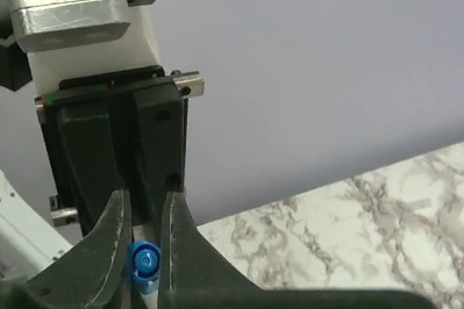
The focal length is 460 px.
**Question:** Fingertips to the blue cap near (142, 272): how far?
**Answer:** 1.4 inches

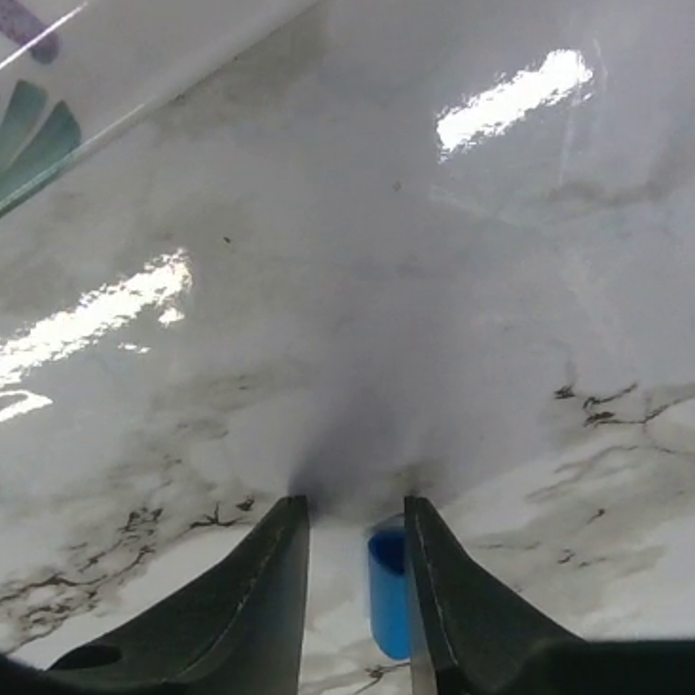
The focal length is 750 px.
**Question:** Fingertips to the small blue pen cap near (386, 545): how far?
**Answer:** 0.4 inches

